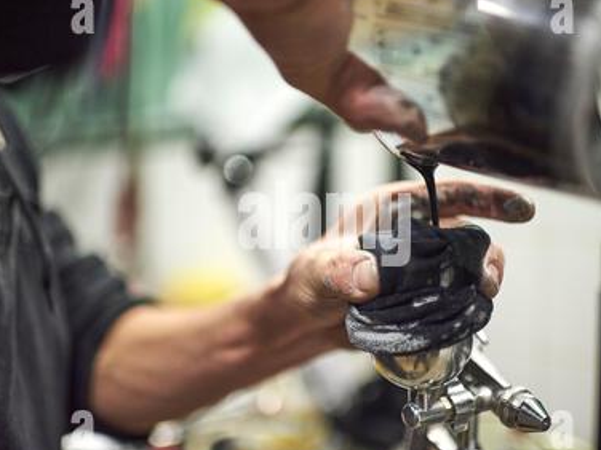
The direct distance between the spray gun seen at (438, 339) and the black rag seen at (422, 291) works out to 39 mm.
From the image, the width of the black rag is estimated at 112 mm.
